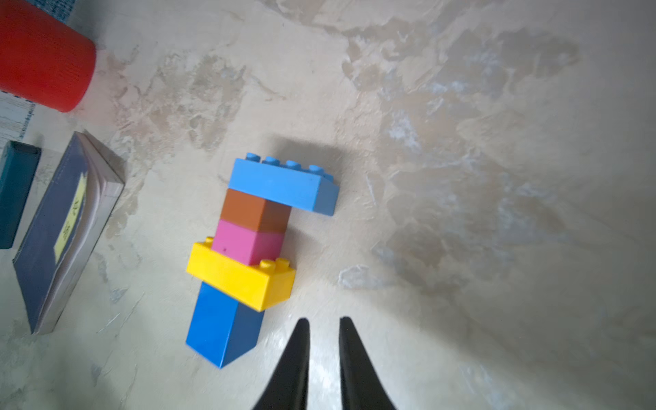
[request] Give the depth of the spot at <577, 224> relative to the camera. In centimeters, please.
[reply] 11 cm
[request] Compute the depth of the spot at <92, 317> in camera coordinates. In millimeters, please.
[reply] 239 mm
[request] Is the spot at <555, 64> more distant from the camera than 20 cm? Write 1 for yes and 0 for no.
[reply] 0
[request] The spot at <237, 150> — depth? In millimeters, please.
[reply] 196 mm
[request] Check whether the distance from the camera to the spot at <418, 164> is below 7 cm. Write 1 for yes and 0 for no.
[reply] 0
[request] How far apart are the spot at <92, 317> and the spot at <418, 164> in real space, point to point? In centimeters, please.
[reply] 34 cm
